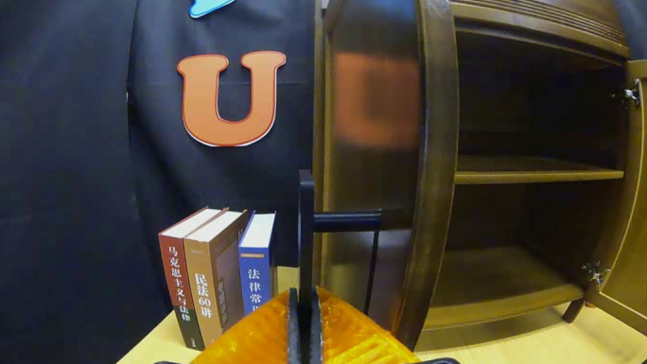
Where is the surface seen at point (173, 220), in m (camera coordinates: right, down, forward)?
(-0.445, 0.139, 0.822)

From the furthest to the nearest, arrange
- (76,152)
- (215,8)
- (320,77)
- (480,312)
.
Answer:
(215,8), (76,152), (480,312), (320,77)

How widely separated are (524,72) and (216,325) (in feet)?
2.731

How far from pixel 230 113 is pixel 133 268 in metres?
0.576

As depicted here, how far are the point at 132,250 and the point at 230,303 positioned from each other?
48.6cm

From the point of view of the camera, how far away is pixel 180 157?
0.764 m

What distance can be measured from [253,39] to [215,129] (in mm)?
299

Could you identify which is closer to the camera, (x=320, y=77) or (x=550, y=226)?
(x=320, y=77)

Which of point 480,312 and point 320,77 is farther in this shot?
point 480,312

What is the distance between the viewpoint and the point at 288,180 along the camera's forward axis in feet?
2.620

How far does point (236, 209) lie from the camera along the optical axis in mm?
815

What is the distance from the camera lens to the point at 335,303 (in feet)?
0.421

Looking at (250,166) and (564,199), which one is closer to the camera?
(564,199)

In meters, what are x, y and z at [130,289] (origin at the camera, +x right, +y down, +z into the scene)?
(-0.546, 0.366, 0.691)

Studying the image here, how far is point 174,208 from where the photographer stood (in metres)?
0.809

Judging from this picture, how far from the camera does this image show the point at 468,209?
26.68 inches

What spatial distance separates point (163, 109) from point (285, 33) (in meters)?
0.409

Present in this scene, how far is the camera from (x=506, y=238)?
0.689 m

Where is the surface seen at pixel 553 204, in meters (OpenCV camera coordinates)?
(0.532, 0.071, 0.551)

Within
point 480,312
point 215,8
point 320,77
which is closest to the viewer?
point 320,77

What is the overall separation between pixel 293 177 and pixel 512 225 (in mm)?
607

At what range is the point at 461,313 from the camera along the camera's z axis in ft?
1.424

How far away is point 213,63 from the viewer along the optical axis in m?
0.722
